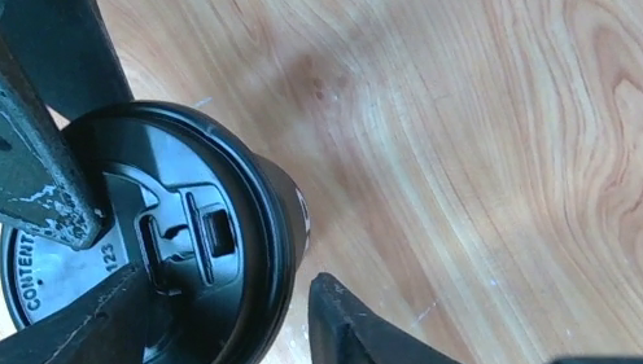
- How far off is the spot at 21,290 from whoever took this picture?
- 15.4 cm.
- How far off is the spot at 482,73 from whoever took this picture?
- 24.6 cm.
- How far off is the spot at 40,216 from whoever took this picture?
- 14.0 cm.
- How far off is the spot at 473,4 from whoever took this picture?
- 24.6 cm.
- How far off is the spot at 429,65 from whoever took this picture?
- 24.9 cm.
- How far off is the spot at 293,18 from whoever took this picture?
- 25.7 cm.
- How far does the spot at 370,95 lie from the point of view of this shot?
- 25.3 cm.
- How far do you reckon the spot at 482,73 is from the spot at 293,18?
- 8.6 cm.
